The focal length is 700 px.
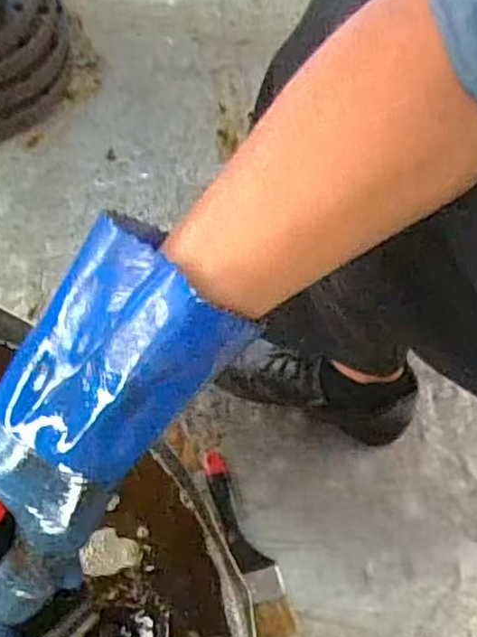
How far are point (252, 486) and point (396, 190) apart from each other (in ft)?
1.782

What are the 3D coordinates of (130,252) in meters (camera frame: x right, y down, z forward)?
(-0.047, -0.029, 0.304)

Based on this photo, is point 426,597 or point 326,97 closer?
point 326,97

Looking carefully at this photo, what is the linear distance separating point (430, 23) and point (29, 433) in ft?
0.793

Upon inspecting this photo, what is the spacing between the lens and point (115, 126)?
3.451ft

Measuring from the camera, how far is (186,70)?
114.1 cm

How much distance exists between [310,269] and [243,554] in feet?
1.654

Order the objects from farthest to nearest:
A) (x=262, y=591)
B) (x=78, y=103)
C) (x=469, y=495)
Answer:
1. (x=78, y=103)
2. (x=469, y=495)
3. (x=262, y=591)

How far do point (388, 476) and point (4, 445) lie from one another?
23.01 inches

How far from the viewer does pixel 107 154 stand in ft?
3.389

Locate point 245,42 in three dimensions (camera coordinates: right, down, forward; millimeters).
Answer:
(8, -437, 1139)

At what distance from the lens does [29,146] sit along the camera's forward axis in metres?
1.036

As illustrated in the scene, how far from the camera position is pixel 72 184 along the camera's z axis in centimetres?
99.4

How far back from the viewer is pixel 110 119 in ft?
3.473

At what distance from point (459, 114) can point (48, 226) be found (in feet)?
2.457

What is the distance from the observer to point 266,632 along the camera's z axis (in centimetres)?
72.6

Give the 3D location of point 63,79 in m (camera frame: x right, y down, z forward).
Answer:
(-0.270, -0.365, 1.076)

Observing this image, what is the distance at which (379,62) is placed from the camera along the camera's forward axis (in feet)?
0.988

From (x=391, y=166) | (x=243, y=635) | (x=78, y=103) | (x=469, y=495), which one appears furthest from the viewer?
(x=78, y=103)

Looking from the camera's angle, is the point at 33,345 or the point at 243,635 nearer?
the point at 33,345

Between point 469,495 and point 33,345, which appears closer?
point 33,345

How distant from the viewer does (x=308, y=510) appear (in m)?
0.789
